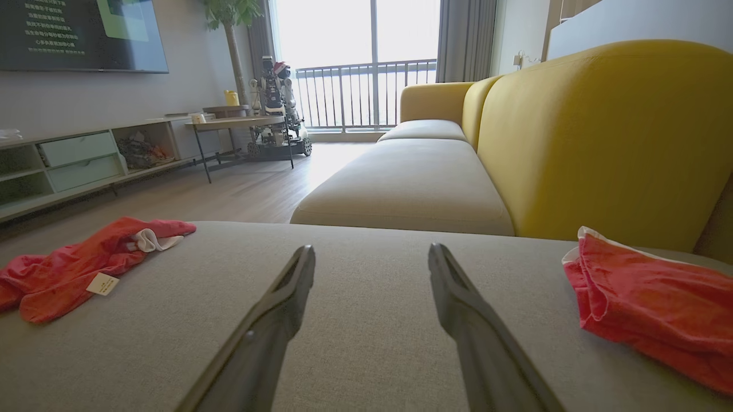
The distance between the camera and the yellow backrest at (x=602, y=131) comes out to 19.4 in.
Measured point to point, the spot at (x=617, y=98) and the yellow backrest at (x=602, y=131) are 2.3 in apart.
The estimated distance from the spot at (x=549, y=34) to the spot at (x=539, y=192) is 55.7 in.
The spot at (x=549, y=34) appears at a camera distance of 57.0 in.
In the comparison between the spot at (x=617, y=98) and the spot at (x=539, y=192), the closer to the camera is the spot at (x=617, y=98).
